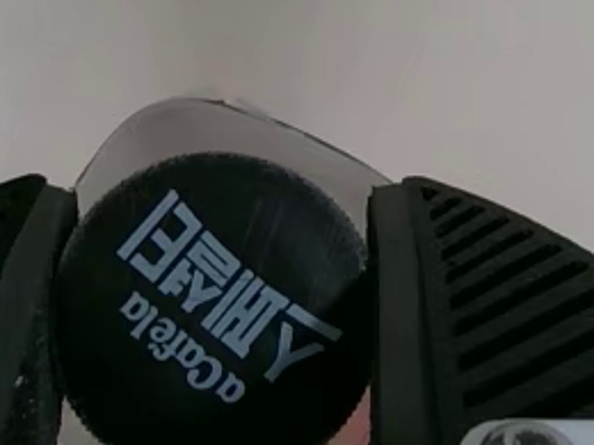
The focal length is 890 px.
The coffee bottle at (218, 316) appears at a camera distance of 10.6 cm.
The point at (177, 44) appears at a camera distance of 36.1 cm.
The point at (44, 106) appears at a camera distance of 35.6 cm.
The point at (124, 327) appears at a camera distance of 10.6 cm.
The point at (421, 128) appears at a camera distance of 35.3 cm.
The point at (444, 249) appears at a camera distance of 10.8 cm.
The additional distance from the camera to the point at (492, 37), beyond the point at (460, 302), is 26.0 cm.
